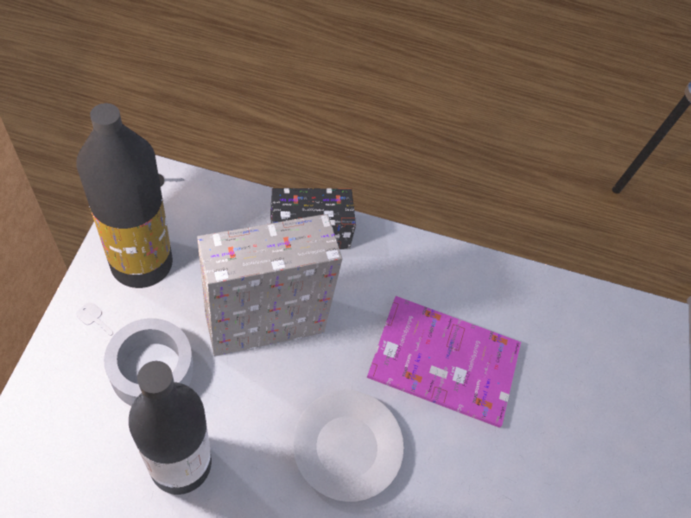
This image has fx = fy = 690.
A straight line from the box at pixel [269, 282] to point [190, 359] would be 0.170 m long.
From the lens, the bottle at pixel [125, 199] is about 0.795 m away.
The distance from the camera to the box at pixel [269, 282] comes out to 0.800 m.
The vector from the bottle at pixel [125, 199] to point [33, 225] has a length of 0.656 m.
The scene depth at point [190, 359] is 0.883 m.
Measured in 3D, the distance from point [304, 285] to point [151, 457] is 0.259 m.
For point [304, 285] versus point [414, 350], the deeper object is point [414, 350].
